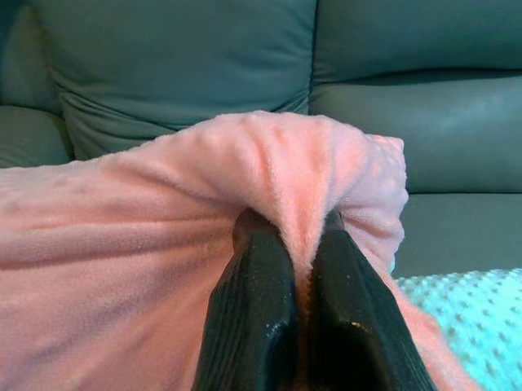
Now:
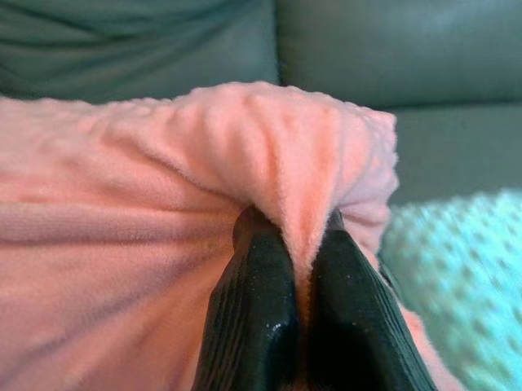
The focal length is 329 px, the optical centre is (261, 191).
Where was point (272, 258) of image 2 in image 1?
on the gripper
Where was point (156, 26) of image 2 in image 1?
hidden
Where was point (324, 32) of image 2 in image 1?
hidden
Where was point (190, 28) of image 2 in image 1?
hidden
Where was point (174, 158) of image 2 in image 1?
moved
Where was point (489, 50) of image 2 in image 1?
[489, 149]
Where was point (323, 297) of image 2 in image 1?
on the gripper
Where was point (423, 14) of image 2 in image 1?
[430, 120]
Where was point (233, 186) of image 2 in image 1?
moved
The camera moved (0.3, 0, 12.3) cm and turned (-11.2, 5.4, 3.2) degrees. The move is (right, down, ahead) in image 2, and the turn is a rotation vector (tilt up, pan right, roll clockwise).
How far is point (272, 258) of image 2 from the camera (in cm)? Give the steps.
Match in image 1: it moves with the camera, so can't triangulate
Estimated depth ≈ 6.5 cm
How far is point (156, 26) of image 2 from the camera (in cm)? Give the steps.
Match in image 1: hidden, so can't triangulate
Estimated depth ≈ 50.2 cm
